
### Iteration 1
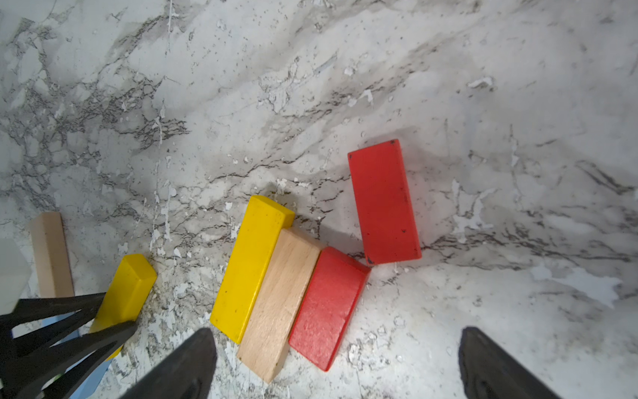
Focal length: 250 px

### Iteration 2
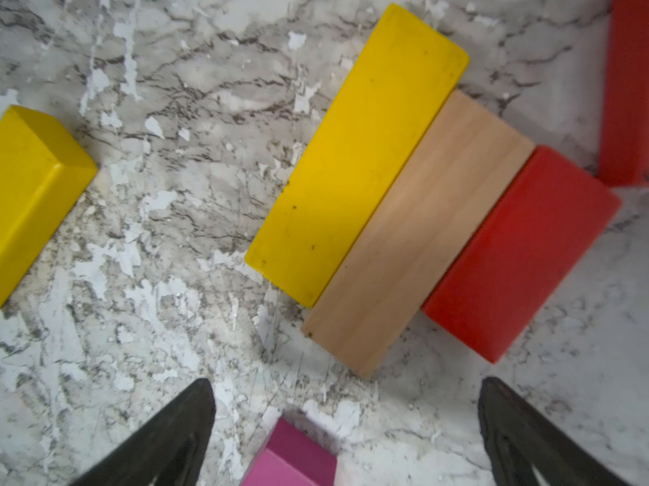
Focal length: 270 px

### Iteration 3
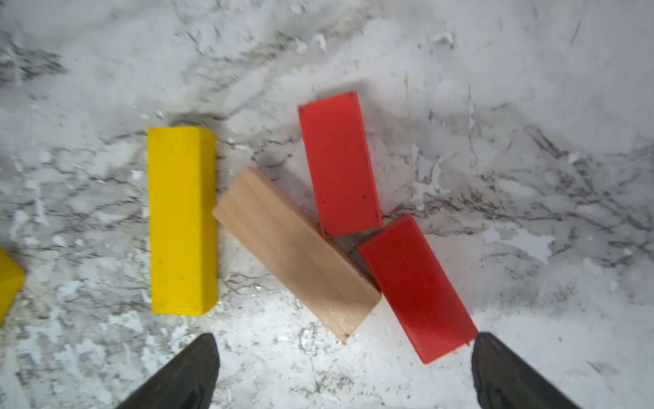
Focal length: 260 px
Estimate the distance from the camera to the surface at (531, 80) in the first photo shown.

~12.1 cm.

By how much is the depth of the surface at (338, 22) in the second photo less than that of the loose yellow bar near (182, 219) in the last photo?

4.1 cm.

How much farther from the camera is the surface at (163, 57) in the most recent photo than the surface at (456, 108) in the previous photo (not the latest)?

6.9 cm.

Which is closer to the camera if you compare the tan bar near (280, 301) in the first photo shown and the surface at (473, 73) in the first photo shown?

The surface at (473, 73) in the first photo shown.

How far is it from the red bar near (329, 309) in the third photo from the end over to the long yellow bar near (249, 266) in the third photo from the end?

~6.0 cm.

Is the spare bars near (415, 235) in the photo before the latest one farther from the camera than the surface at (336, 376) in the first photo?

No.

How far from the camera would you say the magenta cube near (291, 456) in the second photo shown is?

~10.7 cm.

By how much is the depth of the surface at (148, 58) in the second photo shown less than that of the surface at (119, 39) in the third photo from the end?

14.5 cm.

